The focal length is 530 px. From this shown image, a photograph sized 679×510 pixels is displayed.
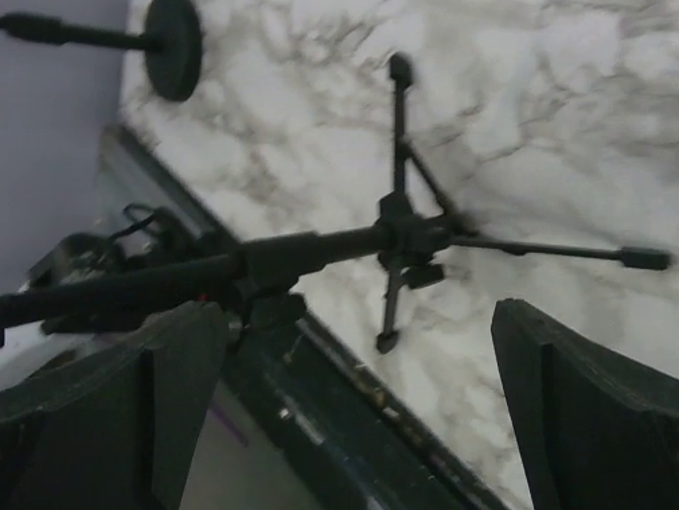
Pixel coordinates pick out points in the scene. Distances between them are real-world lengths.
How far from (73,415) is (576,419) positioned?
0.078m

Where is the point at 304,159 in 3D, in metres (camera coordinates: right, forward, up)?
(-0.027, 0.422, 0.076)

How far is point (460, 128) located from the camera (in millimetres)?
311

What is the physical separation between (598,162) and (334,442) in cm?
30.7

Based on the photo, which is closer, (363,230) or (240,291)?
(240,291)

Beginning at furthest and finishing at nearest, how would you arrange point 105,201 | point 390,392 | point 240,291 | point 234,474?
1. point 105,201
2. point 234,474
3. point 390,392
4. point 240,291

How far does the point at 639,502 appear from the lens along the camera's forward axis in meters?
0.065

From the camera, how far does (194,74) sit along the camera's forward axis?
522mm

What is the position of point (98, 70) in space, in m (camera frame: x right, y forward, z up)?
(-0.305, 0.682, 0.234)

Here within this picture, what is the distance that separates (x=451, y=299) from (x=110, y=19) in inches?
22.56

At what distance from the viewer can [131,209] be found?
600 mm

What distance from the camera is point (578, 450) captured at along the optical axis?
84 millimetres

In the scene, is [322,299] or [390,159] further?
[322,299]

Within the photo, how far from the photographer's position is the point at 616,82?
0.791 ft

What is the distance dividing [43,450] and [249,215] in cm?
42.6

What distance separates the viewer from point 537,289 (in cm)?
28.8

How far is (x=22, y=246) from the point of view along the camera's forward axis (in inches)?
29.59

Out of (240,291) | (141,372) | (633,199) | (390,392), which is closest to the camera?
(141,372)

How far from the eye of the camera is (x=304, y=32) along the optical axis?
40.1 centimetres

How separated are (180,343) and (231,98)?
408mm

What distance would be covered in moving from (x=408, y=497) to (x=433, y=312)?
146 millimetres

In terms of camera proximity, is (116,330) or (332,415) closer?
(332,415)

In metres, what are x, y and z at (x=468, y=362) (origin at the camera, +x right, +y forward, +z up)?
(0.082, 0.330, -0.068)
